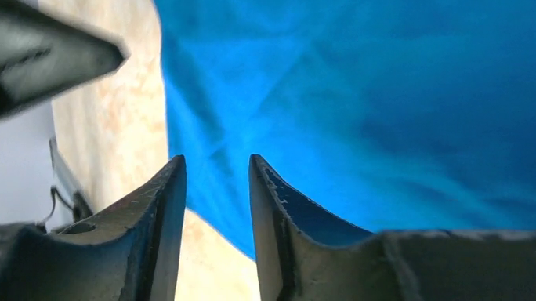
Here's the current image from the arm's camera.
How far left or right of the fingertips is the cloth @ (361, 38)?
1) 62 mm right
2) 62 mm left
1
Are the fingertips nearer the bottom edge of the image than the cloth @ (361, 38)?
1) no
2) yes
2
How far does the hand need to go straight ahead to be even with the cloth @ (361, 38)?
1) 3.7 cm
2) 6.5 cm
1
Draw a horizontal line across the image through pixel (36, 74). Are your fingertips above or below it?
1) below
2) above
1
